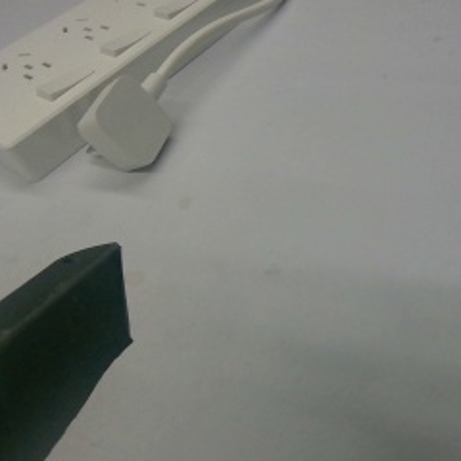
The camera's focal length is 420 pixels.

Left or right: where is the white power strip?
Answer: left
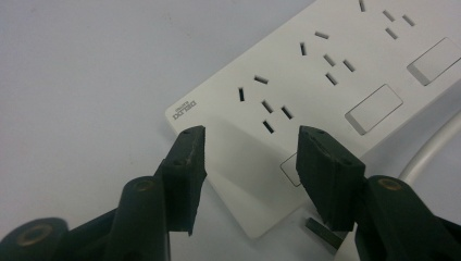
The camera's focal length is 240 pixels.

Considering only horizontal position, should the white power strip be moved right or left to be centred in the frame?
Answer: left
